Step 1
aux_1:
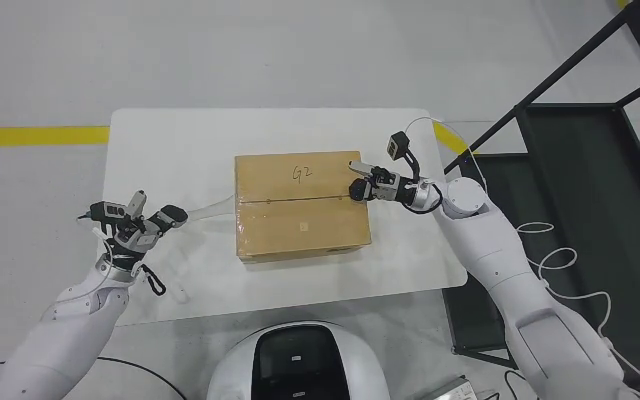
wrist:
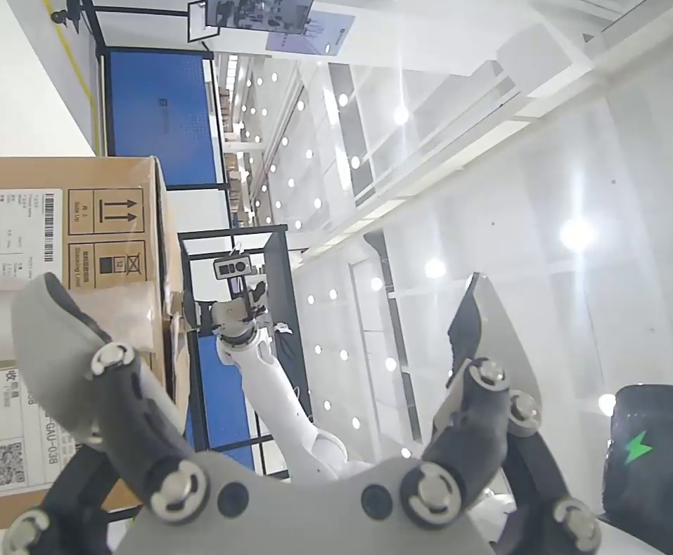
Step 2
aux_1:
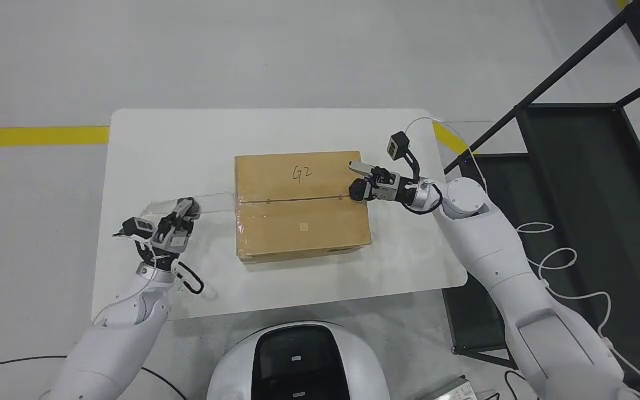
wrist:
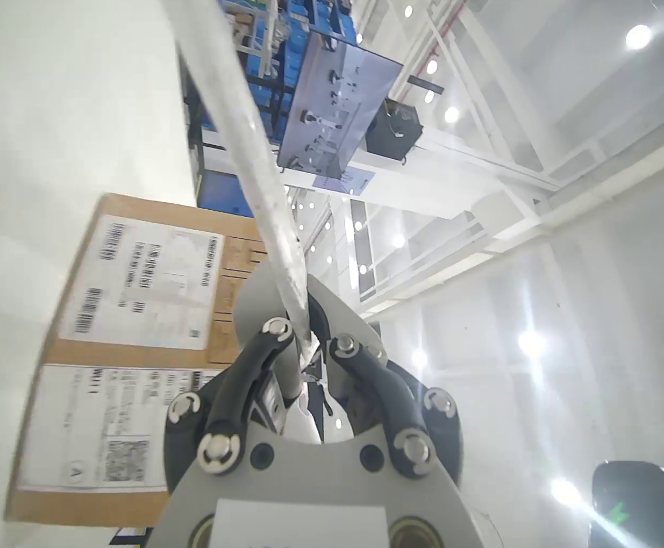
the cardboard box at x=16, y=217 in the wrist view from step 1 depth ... 0.2 metres
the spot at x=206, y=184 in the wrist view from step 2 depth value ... 3.5 metres
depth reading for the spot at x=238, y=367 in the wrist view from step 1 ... 0.6 metres
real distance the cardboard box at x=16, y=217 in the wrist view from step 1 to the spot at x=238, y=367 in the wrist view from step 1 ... 0.5 metres
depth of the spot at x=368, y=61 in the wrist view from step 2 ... 2.0 metres
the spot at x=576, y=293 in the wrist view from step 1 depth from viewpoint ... 4.5 metres
